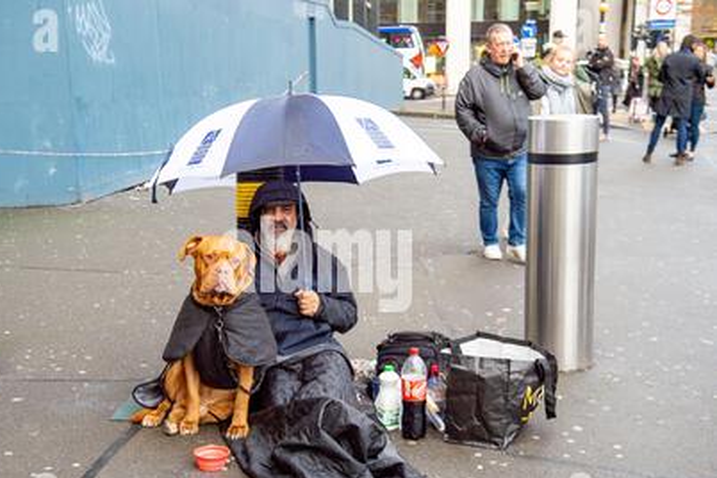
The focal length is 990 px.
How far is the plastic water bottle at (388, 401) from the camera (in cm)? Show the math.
Edge pixels: (388, 364), (388, 430)
Actual size ~ 30.2 cm
Size in the image = 430 - 364 = 66 px
Depth = focal length * actual size / size in the image = 990 * 30.2 / 66 = 453.0 cm
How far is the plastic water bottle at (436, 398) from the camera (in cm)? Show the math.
Edge pixels: (434, 363), (436, 431)
Actual size ~ 31.8 cm
Size in the image = sqrt((436 - 434)**2 + (431 - 363)**2) = 68 px
Depth = focal length * actual size / size in the image = 990 * 31.8 / 68 = 463.0 cm
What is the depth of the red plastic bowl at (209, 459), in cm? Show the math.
Edge pixels: (192, 457), (230, 457)
Actual size ~ 15.7 cm
Size in the image = 230 - 192 = 38 px
Depth = focal length * actual size / size in the image = 990 * 15.7 / 38 = 409.0 cm
